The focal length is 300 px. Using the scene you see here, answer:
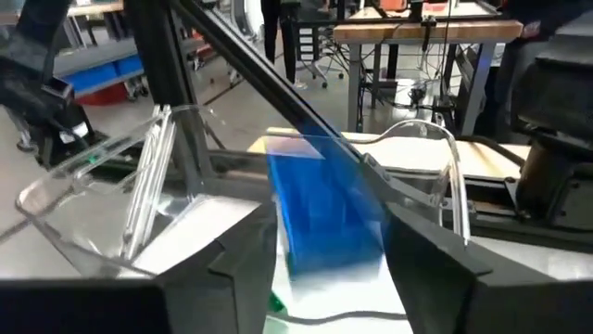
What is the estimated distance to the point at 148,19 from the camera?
26.7cm

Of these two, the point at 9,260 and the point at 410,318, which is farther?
the point at 9,260

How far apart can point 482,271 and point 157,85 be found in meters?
0.313

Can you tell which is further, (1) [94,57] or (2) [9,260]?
(1) [94,57]

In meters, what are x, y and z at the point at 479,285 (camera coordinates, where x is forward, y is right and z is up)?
(0.057, 0.035, -0.023)

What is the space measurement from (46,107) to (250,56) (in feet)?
1.011

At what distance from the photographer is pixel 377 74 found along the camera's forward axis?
7.113ft

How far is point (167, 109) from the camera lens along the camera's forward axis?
30.5 centimetres

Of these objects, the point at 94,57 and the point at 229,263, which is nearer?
the point at 229,263

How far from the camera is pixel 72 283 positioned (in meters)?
0.034

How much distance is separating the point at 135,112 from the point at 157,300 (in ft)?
9.578

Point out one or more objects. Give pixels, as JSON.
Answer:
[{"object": "long blue block", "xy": [323, 213]}]

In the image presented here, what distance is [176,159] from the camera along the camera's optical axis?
324 mm

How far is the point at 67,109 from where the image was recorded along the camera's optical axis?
414mm

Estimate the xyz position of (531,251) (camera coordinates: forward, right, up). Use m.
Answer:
(0.252, 0.198, -0.072)

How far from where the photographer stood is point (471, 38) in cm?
101.8

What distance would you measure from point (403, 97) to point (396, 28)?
1.232 metres

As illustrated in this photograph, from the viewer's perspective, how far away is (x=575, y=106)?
0.652ft
